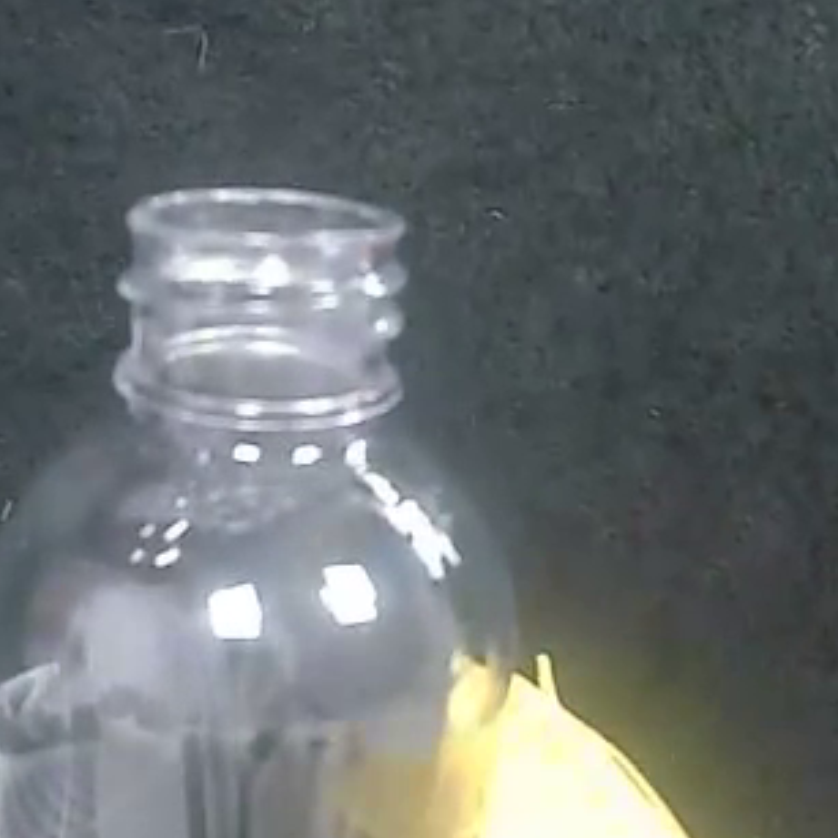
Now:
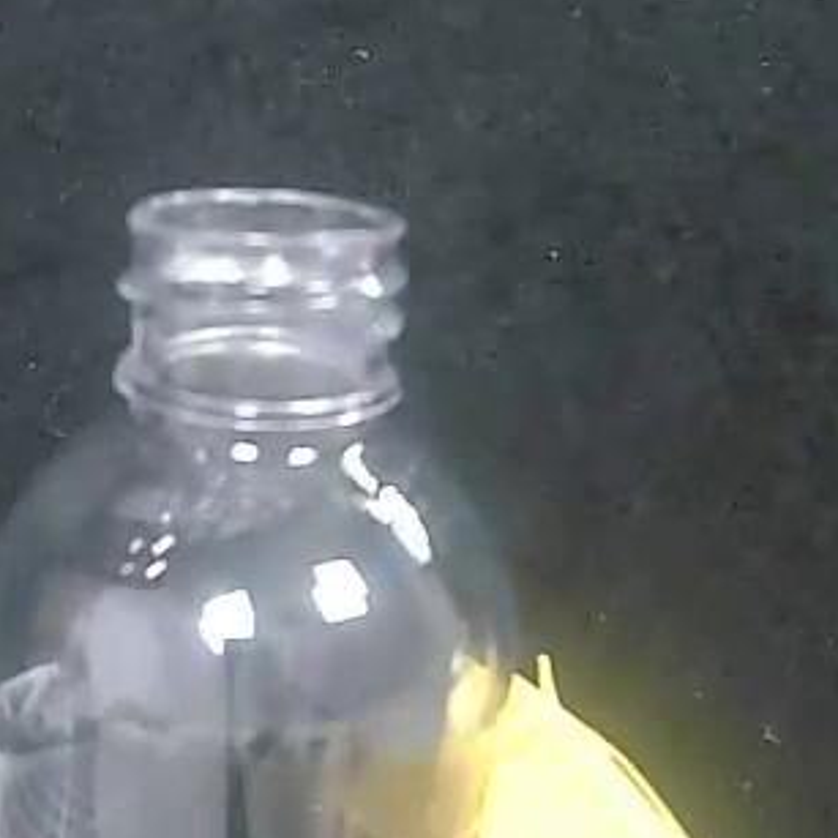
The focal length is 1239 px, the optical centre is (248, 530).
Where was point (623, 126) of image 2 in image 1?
[734, 305]
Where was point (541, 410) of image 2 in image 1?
[638, 564]
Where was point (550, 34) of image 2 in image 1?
[672, 214]
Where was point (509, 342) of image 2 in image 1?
[613, 497]
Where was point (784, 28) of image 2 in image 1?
out of view
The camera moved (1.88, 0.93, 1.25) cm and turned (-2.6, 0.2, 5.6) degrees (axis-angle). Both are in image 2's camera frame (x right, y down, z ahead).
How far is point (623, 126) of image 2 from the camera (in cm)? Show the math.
Match in image 1: (734, 305)
Lens distortion: small
Without the rotation = (734, 305) rotated by (2.6, -0.2, -5.6) degrees = (707, 200)
Shift in x = 707 - 623 = 84 px
Pixels from centre = 707 - 248 = 459 px
Depth = (focal length * move right - pixels from centre * move ahead) / shift = (1239 * 1.88 - 459 * 1.25) / 84 = (2329.32 - 573.75) / 84 = 1755.57 / 84 = 20.9 cm
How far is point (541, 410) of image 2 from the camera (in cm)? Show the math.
Match in image 1: (638, 564)
Lens distortion: small
Without the rotation = (638, 564) rotated by (2.6, -0.2, -5.6) degrees = (632, 470)
Shift in x = 632 - 541 = 91 px
Pixels from centre = 632 - 248 = 384 px
Depth = (focal length * move right - pixels from centre * move ahead) / shift = (1239 * 1.88 - 384 * 1.25) / 91 = (2329.32 - 480) / 91 = 1849.32 / 91 = 20.3 cm
